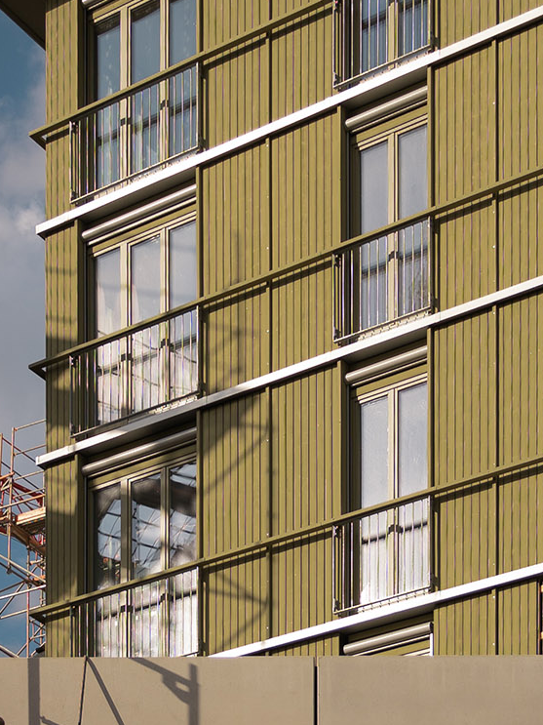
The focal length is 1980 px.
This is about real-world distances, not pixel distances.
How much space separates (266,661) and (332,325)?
848 centimetres

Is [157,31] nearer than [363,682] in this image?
No

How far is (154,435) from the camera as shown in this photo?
27.4 metres

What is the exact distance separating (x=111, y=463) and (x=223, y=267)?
326cm

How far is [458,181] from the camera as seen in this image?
24.9 m

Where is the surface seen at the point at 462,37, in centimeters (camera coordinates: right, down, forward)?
(244, -414, 2526)

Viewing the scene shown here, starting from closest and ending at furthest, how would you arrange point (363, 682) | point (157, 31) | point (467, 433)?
1. point (363, 682)
2. point (467, 433)
3. point (157, 31)

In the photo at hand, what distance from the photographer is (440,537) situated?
2401cm

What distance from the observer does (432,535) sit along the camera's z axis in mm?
24036

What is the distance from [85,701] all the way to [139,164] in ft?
39.6

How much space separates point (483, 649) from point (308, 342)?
4.85 meters

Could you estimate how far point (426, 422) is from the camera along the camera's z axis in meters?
24.6

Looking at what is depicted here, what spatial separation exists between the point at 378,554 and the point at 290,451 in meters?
1.98

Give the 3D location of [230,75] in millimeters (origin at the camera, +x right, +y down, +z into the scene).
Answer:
(-556, -3927, 27347)

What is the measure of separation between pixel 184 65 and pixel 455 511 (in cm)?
783

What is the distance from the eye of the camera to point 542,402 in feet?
77.3

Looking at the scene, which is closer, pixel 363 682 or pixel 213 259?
pixel 363 682

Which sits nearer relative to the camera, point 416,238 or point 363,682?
point 363,682

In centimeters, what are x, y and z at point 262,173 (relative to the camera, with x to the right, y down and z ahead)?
(-11, -254, 2678)

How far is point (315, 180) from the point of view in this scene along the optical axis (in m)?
26.2

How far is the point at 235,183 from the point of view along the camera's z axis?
88.8ft

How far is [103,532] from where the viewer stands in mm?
27783

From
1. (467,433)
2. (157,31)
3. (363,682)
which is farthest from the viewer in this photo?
(157,31)
